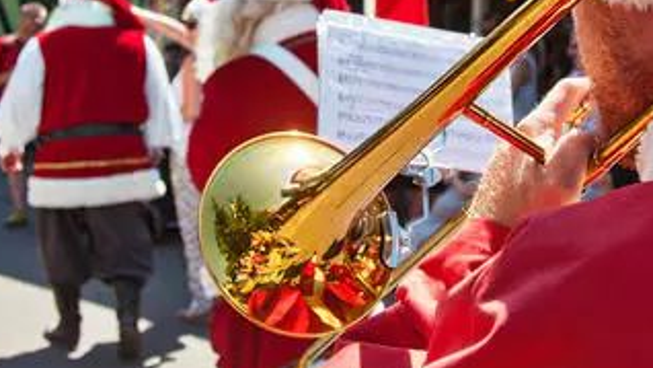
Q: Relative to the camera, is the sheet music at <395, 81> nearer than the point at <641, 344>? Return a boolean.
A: false
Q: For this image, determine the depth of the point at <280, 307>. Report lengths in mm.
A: 1385 mm
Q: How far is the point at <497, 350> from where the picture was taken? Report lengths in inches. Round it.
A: 41 in
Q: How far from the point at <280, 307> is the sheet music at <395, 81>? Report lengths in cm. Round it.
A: 26 cm
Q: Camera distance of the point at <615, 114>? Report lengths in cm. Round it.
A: 122 cm
